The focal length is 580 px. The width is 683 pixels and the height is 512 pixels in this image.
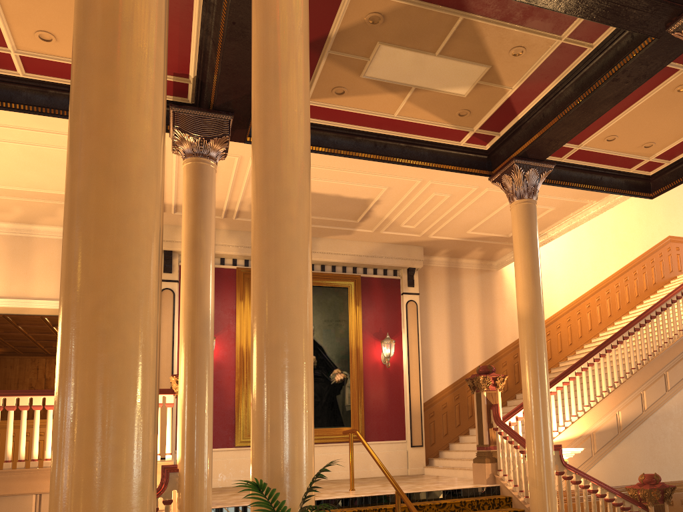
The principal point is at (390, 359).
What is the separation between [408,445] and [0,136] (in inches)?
333

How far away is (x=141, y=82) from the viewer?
2.29 metres

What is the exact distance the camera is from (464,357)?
13.1 meters

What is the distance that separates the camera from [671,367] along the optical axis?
33.4 ft

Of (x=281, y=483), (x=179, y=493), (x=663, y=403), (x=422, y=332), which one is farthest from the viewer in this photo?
(x=422, y=332)

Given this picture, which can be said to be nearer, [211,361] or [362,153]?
[211,361]

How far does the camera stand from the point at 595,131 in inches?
306

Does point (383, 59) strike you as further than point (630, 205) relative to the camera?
No

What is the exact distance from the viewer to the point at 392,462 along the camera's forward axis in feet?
38.8

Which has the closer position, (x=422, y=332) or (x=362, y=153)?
(x=362, y=153)

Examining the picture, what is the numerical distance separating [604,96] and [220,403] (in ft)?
26.1

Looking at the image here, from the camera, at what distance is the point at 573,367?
9398mm

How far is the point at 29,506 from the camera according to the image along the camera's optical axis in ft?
21.3

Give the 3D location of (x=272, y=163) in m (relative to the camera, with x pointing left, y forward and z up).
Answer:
(0.67, 3.31, 1.12)

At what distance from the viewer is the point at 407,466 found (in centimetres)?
1195

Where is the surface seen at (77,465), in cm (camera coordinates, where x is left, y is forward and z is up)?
(107, 201, -37)

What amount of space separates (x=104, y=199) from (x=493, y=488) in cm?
710

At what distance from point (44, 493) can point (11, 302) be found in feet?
16.4

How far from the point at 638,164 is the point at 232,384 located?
7813 millimetres

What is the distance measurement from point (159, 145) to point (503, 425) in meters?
6.80

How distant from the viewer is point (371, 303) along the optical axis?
480 inches

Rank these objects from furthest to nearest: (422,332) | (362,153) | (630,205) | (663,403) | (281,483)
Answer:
1. (630,205)
2. (422,332)
3. (663,403)
4. (362,153)
5. (281,483)

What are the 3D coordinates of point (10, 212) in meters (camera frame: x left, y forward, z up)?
(6.36, 9.74, 2.47)
